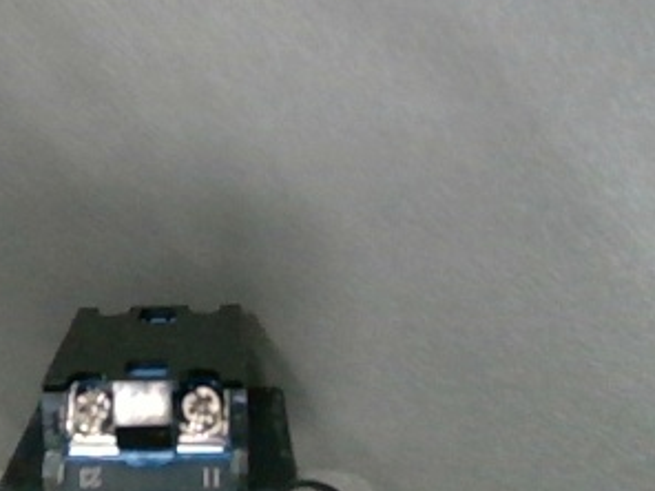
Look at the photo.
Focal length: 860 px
how far between the point seen at (147, 441) and point (470, 122)
[m] Round it. 0.08 m
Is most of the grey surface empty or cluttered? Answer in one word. Empty
How much distance separates the camera from the point seen at (147, 441) (m)? Round it. 0.12 m
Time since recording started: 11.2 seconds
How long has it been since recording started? It has been 11.2 seconds since recording started.
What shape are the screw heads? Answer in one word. Round
Measure how far point (175, 439) and point (306, 87) are from each other. [m] Round it. 0.06 m
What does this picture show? A dark block with two metal screw terminals sits at the lower left against a plain grey surface.
Find the real distance, not the image one, between point (381, 427) and point (147, 270). [m] Round it. 0.05 m
